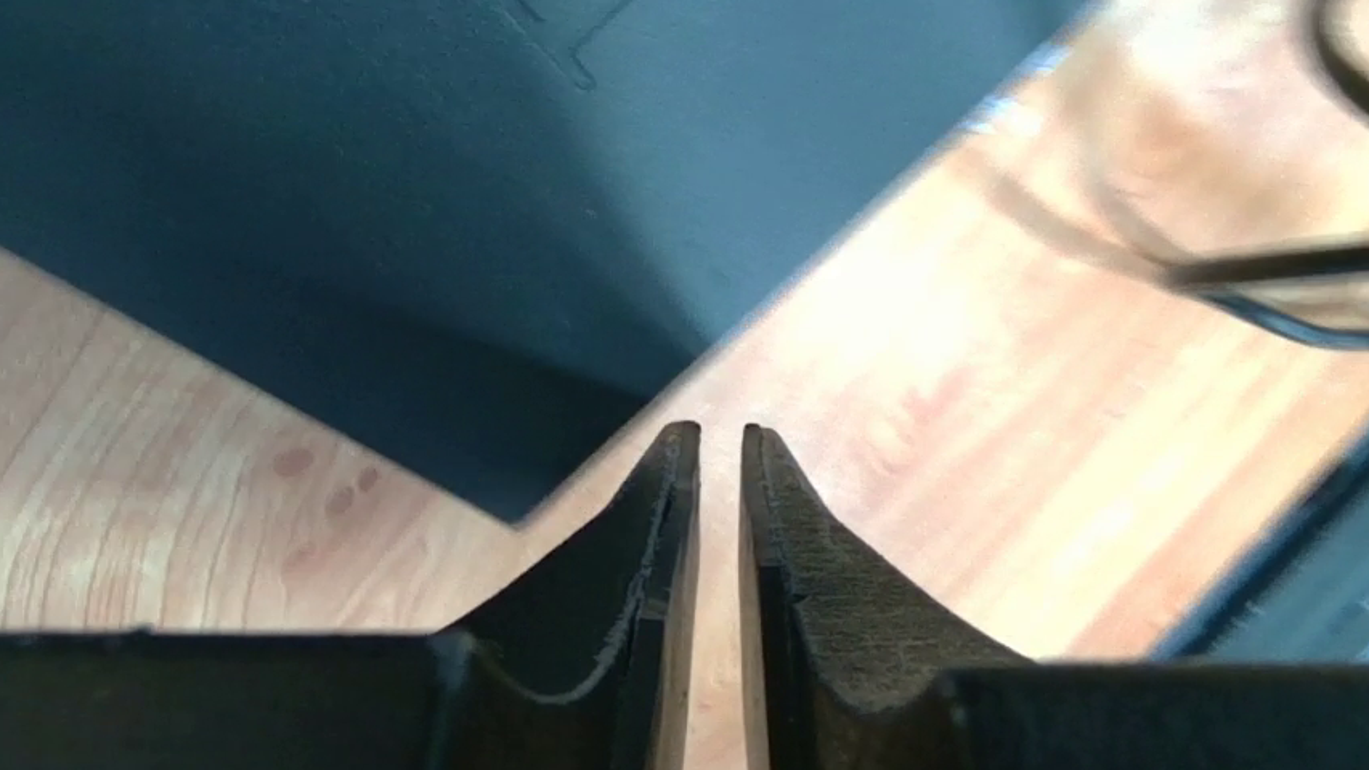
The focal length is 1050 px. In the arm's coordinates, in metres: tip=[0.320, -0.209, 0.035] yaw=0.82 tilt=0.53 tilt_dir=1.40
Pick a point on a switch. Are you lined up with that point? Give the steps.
Switch: pixel (360, 48)
Going straight down, the gripper lands at: (661, 376)
Gap right in the picture ≈ -0.039 m
Gap up in the picture ≈ 0.069 m
Picture right, in the arm's axes = (cos(yaw), sin(yaw)) = (cos(0.82), sin(0.82)) = (0.682, 0.731)
Picture up, in the arm's axes = (-sin(yaw), cos(yaw)) = (-0.731, 0.682)
Move = gap right * picture right + gap up * picture up = -0.039 * (0.682, 0.731) + 0.069 * (-0.731, 0.682) = (-0.077, 0.019) m
Goal = tip + move = (0.320, -0.209) + (-0.077, 0.019) = (0.243, -0.190) m
Length of the move = sqrt((-0.077)^2 + 0.019^2) = 0.079 m
Lined up (within 0.02 m)? 0.079 >= 0.02, so no
